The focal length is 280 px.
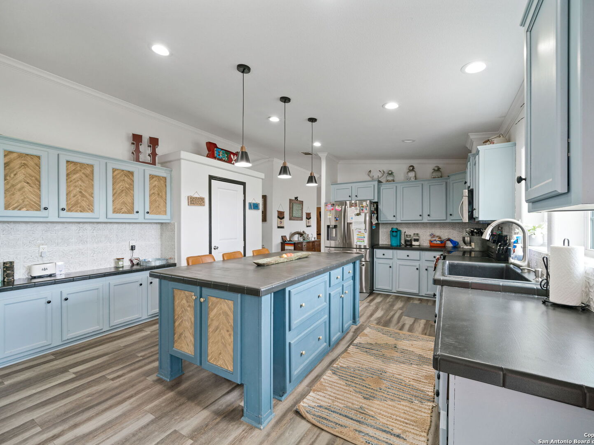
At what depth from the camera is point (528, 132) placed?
42.5 inches

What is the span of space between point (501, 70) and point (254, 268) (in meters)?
2.77

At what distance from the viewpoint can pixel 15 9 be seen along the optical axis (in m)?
1.91

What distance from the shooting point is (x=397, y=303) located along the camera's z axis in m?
4.58

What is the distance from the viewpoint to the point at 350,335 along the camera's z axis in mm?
3224

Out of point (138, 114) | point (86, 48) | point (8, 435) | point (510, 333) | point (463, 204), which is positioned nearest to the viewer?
point (510, 333)

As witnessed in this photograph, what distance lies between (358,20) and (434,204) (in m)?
3.98

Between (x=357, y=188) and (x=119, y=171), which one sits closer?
(x=119, y=171)

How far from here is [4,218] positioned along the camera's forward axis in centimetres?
243

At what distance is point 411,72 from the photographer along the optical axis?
2.55 m

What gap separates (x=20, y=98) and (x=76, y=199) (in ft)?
3.45

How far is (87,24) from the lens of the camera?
2.01 meters

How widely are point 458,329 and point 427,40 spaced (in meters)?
2.09

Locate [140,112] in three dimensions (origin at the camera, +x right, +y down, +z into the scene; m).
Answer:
(-2.04, -1.43, 3.64)

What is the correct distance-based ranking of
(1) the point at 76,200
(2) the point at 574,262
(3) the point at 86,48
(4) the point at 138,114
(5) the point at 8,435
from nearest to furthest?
(2) the point at 574,262 → (5) the point at 8,435 → (3) the point at 86,48 → (1) the point at 76,200 → (4) the point at 138,114

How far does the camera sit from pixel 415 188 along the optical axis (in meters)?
5.28

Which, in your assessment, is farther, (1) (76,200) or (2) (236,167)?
(2) (236,167)

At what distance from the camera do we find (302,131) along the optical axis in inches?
167

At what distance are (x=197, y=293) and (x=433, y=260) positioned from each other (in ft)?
13.7

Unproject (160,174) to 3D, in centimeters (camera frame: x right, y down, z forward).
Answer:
(-181, -63, 370)

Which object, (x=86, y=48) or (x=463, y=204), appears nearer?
(x=86, y=48)

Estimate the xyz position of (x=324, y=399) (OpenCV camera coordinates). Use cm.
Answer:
(20, 128, 202)

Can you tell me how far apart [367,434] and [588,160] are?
1.80 meters
